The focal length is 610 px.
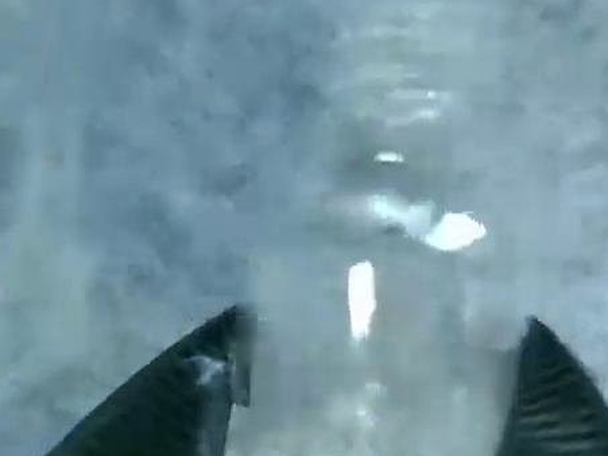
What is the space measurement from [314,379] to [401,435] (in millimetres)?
24

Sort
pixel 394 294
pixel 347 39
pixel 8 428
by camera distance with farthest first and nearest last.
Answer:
pixel 8 428
pixel 394 294
pixel 347 39

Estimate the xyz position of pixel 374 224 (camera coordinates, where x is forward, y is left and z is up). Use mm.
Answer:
(112, -13, 1)

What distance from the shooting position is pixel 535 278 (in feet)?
0.378

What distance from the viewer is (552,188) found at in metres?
0.107

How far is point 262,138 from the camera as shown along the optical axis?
0.349 feet

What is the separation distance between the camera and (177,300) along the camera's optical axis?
12.2 centimetres

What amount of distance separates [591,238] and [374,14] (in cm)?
5.7

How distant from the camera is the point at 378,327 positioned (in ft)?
0.401

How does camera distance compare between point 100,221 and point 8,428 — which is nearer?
point 100,221

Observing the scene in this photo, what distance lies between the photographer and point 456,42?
0.320 ft

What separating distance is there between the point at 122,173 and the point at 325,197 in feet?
0.122

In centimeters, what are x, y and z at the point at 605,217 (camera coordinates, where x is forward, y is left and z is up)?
(10.9, -5.5, 0.2)

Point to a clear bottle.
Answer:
(395, 281)

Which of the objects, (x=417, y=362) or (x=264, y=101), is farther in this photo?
(x=417, y=362)

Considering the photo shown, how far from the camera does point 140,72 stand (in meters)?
0.103

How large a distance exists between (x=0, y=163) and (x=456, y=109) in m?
0.082

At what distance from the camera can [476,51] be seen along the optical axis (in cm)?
9.8
